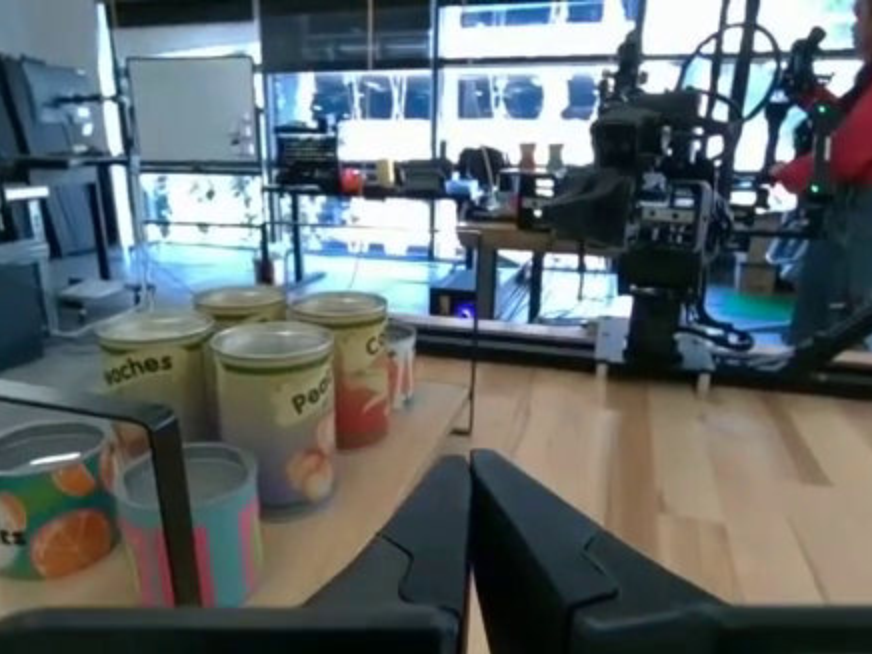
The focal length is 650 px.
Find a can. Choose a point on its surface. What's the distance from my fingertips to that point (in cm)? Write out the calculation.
Where the fingertips would meet: at (464, 479), depth ≈ 11.0 cm
Can: at (41, 467), depth ≈ 30.0 cm
Forward = object depth - fingertip depth = 30.0 - 11.0 = 19.0 cm
Right of the fingertips ≈ -18.0 cm
Down from the fingertips ≈ 2.8 cm
Total distance = sqrt(forward^2 + right^2 + down^2) = sqrt(19.0^2 + (-18.0)^2 + 2.8^2) = 26.3 cm
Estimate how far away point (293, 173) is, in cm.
384.2
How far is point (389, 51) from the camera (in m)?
3.801
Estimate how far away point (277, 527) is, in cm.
35.3
